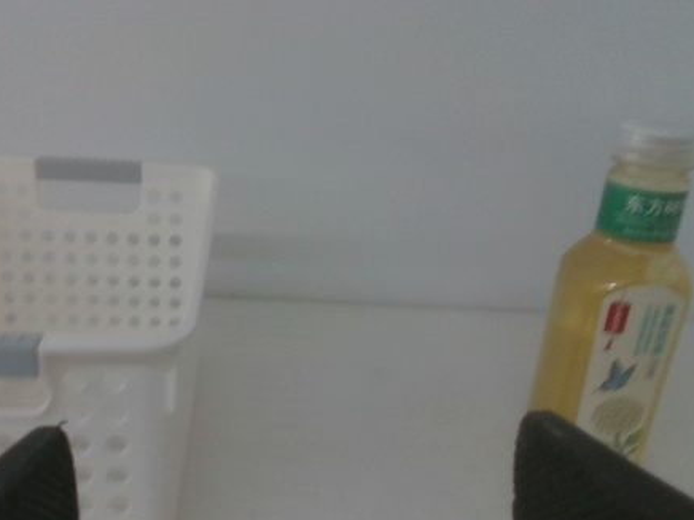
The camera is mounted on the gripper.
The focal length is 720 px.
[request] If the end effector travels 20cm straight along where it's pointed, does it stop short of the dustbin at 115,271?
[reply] yes
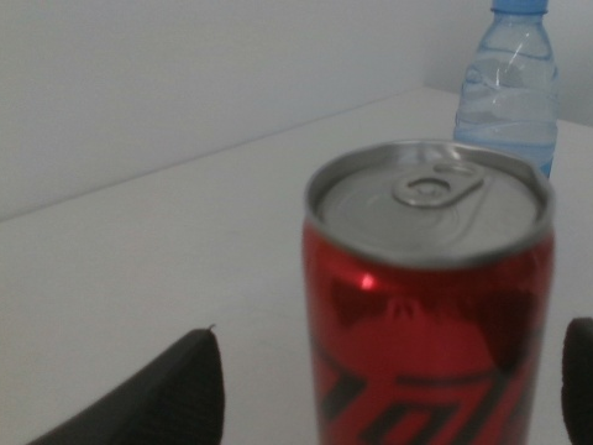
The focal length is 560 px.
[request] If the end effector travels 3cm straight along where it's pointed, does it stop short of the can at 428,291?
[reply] yes
